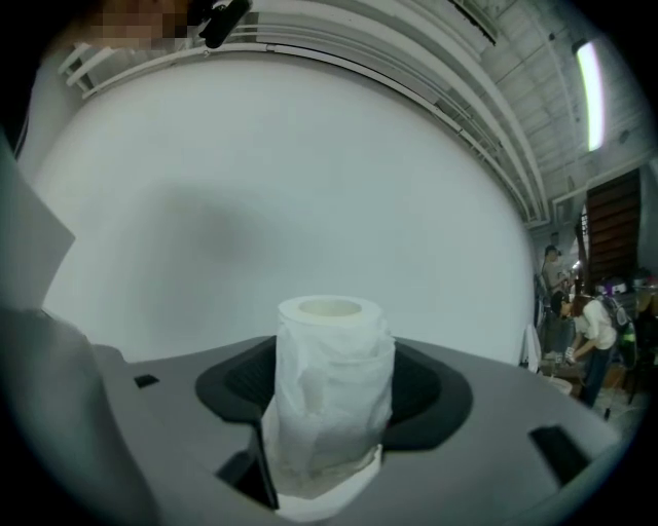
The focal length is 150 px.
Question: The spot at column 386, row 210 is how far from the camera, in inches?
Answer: The estimated depth of the spot at column 386, row 210 from the camera is 15.7 inches.

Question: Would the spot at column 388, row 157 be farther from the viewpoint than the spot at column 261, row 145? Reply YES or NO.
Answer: YES

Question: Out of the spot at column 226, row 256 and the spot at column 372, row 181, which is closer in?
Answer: Of the spot at column 226, row 256 and the spot at column 372, row 181, the lower depth value goes to the spot at column 226, row 256.

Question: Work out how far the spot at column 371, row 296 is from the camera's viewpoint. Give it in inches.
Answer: The camera depth at the spot at column 371, row 296 is 13.3 inches.

